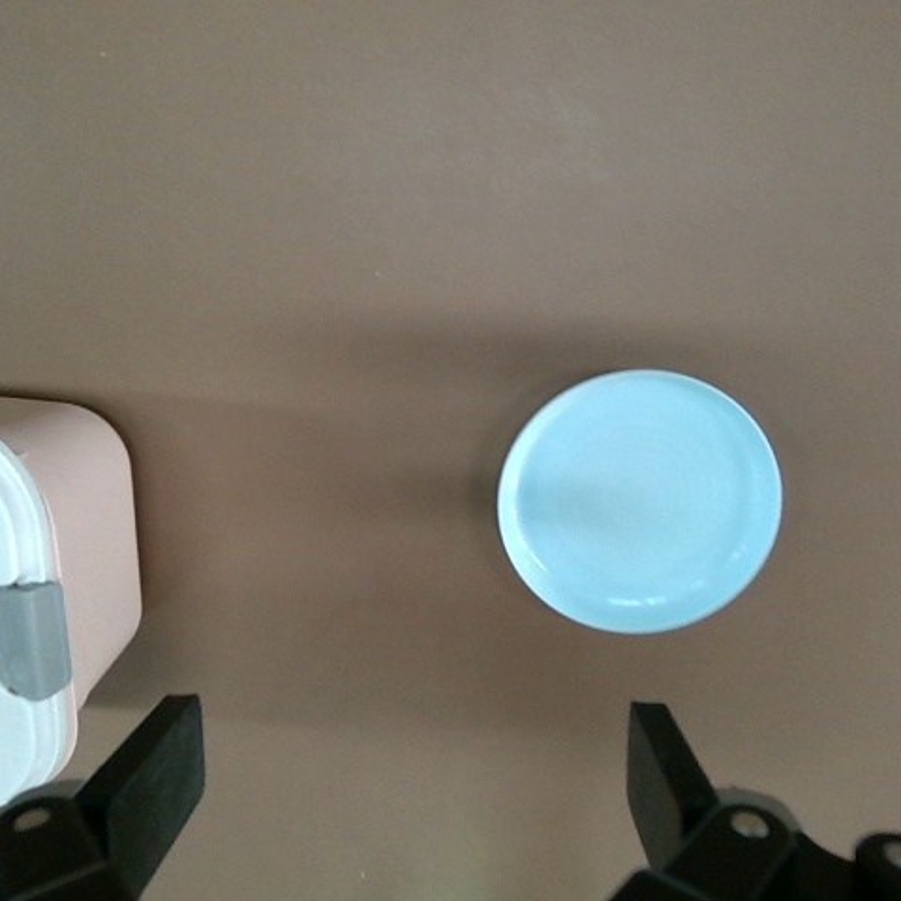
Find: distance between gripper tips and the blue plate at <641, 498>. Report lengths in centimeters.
35.3 centimetres
